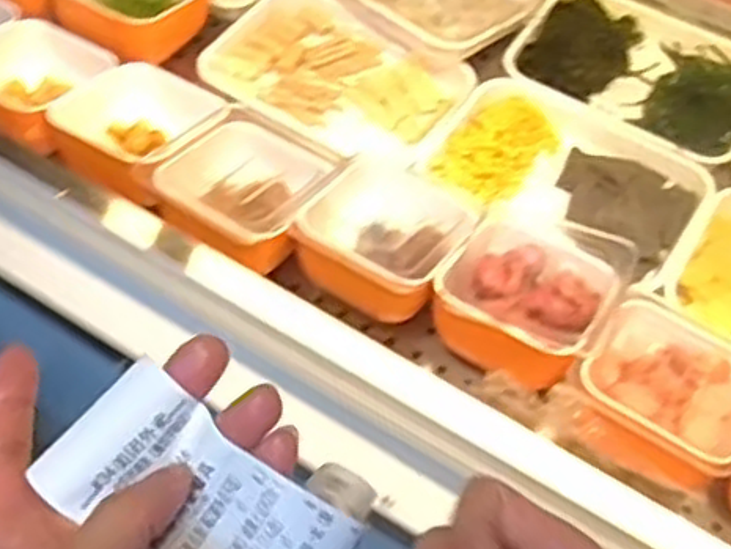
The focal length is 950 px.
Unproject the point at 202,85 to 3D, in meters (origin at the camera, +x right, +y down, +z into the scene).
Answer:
(-0.187, -0.216, 1.085)

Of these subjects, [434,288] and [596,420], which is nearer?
[596,420]

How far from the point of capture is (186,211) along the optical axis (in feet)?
3.041

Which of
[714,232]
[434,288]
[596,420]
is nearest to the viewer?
[596,420]

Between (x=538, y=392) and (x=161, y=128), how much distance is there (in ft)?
1.710

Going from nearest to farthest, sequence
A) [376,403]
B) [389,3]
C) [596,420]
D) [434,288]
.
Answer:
[376,403] < [596,420] < [434,288] < [389,3]

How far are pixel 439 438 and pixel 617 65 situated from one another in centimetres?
65.1

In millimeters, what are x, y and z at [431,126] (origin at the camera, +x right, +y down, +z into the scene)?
(78, -175, 1114)

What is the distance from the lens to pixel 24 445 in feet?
1.057

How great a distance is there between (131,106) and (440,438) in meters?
0.577

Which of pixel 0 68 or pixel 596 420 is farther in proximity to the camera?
pixel 0 68

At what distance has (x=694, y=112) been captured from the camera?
44.00 inches

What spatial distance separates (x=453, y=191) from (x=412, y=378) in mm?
297

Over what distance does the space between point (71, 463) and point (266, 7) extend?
96.3 centimetres

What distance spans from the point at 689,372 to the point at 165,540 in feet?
2.271

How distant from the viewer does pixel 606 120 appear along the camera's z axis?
3.642 ft

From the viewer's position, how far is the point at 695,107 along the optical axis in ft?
3.659

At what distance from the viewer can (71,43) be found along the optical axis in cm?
109.7

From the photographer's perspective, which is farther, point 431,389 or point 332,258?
point 332,258

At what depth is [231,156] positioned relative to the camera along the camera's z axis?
1.038m

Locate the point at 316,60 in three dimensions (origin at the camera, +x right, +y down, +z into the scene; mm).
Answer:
(-60, -263, 1159)

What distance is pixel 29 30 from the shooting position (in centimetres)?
109.2

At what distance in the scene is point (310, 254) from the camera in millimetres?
916
